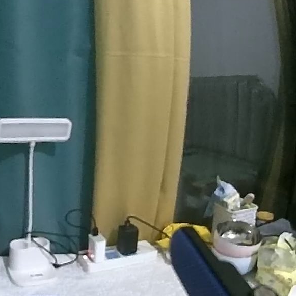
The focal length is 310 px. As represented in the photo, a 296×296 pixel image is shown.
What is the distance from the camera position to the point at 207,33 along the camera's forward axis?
118.0 centimetres

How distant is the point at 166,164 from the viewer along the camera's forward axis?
2.528ft

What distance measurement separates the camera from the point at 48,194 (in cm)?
67.6

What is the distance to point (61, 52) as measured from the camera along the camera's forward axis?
2.149ft

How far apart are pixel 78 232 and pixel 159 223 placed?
212 mm

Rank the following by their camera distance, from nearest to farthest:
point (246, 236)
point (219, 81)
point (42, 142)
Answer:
1. point (42, 142)
2. point (246, 236)
3. point (219, 81)

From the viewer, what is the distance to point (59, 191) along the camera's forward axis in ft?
2.293

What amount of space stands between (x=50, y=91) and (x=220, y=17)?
86.8cm

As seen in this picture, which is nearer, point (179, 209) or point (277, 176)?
point (179, 209)

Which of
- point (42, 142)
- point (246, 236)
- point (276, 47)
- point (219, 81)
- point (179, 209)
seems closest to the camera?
point (42, 142)

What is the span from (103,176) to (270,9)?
1.271 metres

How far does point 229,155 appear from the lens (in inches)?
54.59

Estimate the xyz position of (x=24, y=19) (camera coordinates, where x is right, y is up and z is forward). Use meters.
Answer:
(-0.242, 0.270, 0.572)

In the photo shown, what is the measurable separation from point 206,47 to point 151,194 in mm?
696

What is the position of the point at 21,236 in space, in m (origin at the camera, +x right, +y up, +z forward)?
(-0.280, -0.205, 0.650)

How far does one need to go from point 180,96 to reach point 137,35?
0.584ft

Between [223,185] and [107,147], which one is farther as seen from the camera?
[223,185]

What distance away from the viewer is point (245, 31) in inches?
52.09

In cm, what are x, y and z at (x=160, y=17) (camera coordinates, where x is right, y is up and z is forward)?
(4.1, 28.4, 65.5)

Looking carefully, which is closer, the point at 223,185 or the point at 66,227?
the point at 66,227

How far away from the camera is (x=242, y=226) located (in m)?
0.718

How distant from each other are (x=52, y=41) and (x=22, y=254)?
47.2 centimetres

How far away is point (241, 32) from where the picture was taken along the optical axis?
51.29 inches
